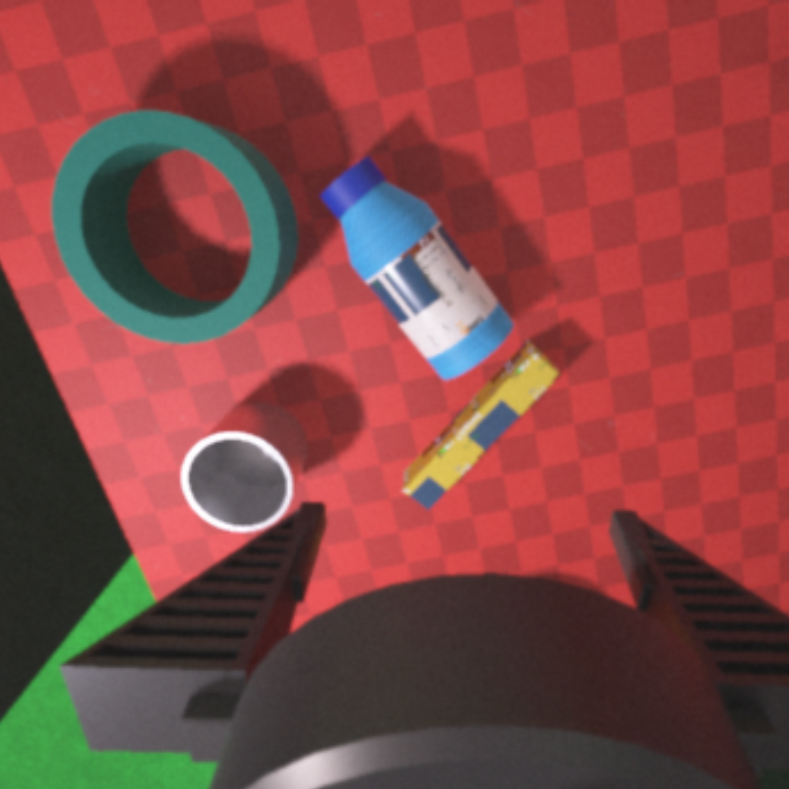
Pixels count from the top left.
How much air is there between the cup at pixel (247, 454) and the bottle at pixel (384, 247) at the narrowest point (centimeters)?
9 centimeters

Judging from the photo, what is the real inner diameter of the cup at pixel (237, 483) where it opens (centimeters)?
5 centimeters

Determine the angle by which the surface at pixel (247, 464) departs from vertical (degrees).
90°

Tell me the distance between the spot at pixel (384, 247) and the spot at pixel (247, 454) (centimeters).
15 centimeters

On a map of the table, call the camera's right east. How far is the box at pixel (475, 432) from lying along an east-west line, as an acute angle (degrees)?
50°

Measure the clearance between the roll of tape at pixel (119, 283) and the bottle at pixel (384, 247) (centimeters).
2 centimeters

